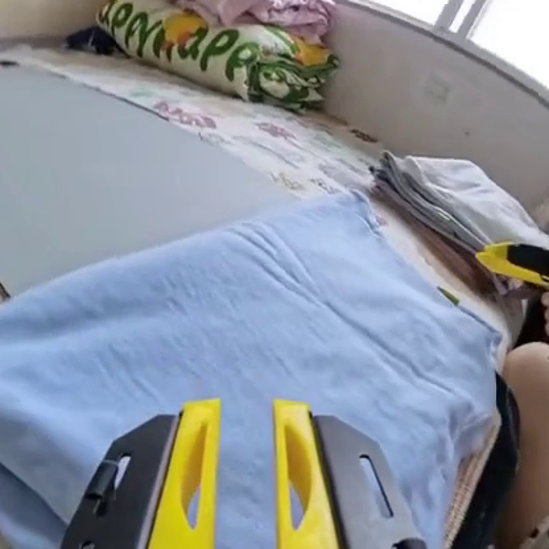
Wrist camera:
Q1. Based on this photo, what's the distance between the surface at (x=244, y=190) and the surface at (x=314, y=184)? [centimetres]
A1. 35.8 cm

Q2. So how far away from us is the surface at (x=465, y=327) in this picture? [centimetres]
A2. 67.4 cm

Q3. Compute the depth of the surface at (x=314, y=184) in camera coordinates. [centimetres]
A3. 116.9 cm

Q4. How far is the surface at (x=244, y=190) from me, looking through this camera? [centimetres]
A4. 87.8 cm

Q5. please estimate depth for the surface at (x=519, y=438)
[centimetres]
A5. 62.0 cm

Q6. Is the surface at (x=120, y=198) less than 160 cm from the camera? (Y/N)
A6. Y

